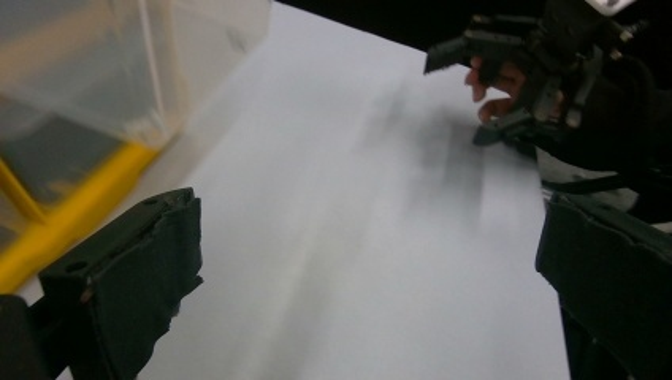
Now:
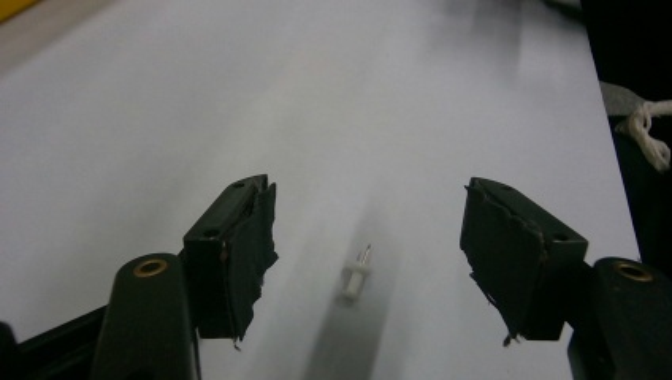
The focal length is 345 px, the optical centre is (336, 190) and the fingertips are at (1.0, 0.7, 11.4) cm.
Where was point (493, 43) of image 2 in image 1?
[460, 190]
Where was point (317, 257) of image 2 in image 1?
out of view
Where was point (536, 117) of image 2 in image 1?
[494, 262]
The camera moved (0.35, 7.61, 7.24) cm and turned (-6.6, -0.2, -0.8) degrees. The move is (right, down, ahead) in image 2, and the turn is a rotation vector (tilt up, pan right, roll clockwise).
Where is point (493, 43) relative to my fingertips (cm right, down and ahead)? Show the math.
In image 1: (460, 190)
Lens distortion: small
With the camera's turn undone = (460, 190) rotated by (6.6, 0.2, 0.8) degrees = (462, 152)
Disparity in y = 152 - 43 = 109 px
Pixels from centre = 152 - 190 = -38 px
Depth = (focal length * move down - pixels from centre * move ahead) / disparity = (345 * 7.61 - (-38) * 7.24) / 109 = (2625.45 - (-275.12)) / 109 = 2900.57 / 109 = 26.6 cm
Right of the camera: about 12.2 cm
Down from the camera: about -11.5 cm
From the fingertips = (right, down, depth) - fingertips = (12.2, -11.5, 26.6) - (1.0, 0.7, 11.4) = (11.2, -12.2, 15.2) cm
If I closed now, would that point be between the fingertips? no
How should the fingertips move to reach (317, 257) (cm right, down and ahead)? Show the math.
In image 1: out of view, so can't triangulate
Estimated depth: about 13.9 cm
Right of the camera = (x - centre x) * depth / focal length = (317 - 336) * 13.9 / 345 = -0.8 cm
Down from the camera = (y - centre y) * depth / focal length = (257 - 190) * 13.9 / 345 = 2.7 cm
From the fingertips = (right, down, depth) - fingertips = (-0.8, 2.7, 13.9) - (1.0, 0.7, 11.4) = (-1.8, 2.0, 2.5) cm
If I closed now, would that point be between the fingertips? no
